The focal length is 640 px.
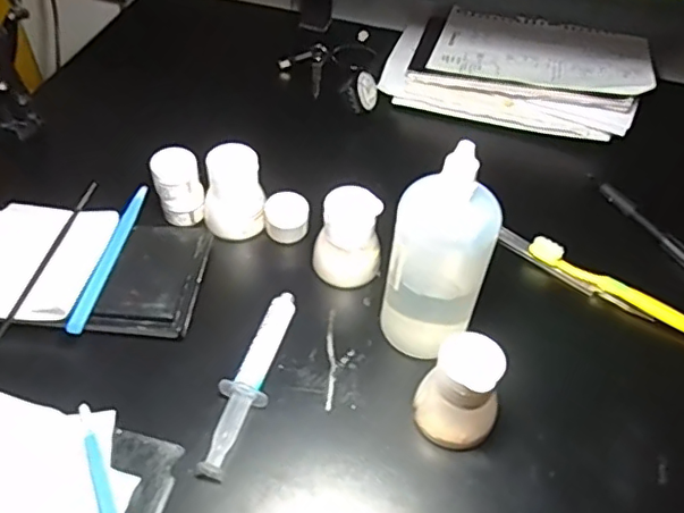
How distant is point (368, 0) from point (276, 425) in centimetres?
52.8

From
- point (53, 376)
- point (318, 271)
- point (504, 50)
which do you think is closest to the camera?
point (53, 376)

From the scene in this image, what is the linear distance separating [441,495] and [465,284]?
4.92 inches

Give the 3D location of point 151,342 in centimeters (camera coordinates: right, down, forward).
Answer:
(-12.8, 5.8, 42.8)

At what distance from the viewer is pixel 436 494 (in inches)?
14.69

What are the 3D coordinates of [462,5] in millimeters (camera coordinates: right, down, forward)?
(134, -280, 707)

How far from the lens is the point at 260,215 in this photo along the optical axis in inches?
19.57

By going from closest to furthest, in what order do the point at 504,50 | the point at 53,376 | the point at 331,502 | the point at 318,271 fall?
1. the point at 331,502
2. the point at 53,376
3. the point at 318,271
4. the point at 504,50

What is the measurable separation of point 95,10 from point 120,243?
0.500 metres

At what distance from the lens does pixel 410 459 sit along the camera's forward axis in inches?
15.26

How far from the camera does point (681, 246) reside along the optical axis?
502 mm

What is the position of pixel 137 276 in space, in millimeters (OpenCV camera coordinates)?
(-143, 14, 445)

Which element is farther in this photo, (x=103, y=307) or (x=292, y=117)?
(x=292, y=117)

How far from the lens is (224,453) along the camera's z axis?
37.6 centimetres

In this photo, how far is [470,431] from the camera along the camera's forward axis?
38.7 cm

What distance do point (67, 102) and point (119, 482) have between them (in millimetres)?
418

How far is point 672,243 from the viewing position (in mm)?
510

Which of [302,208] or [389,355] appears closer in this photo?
[389,355]

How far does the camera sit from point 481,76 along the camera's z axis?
613 millimetres

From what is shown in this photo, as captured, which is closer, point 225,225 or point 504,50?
point 225,225

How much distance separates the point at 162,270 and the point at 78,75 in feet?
1.060

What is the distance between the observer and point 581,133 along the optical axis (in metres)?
0.600

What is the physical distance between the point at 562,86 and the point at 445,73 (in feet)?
0.362
